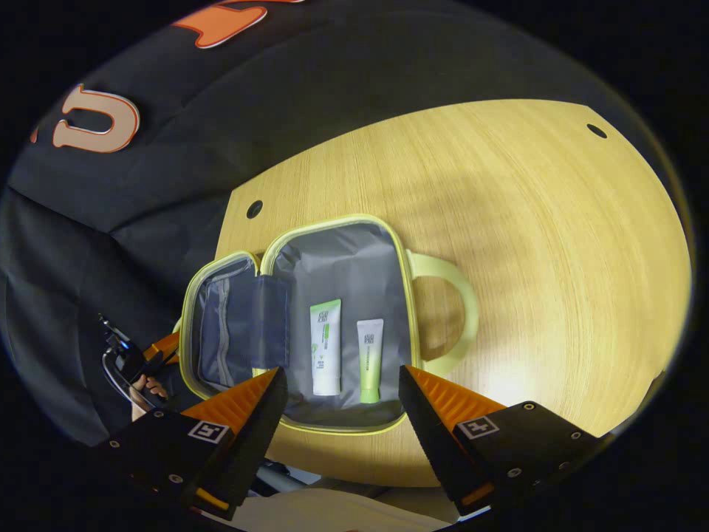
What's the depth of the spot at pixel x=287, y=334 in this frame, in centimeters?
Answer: Approximately 33 centimeters
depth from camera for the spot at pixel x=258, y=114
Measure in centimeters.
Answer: Approximately 35 centimeters
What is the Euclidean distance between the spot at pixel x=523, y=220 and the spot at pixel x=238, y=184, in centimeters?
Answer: Approximately 68 centimeters
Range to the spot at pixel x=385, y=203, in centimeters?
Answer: Approximately 38 centimeters
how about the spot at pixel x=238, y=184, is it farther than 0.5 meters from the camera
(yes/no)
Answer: Yes
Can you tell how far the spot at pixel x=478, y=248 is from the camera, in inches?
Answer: Approximately 12 inches
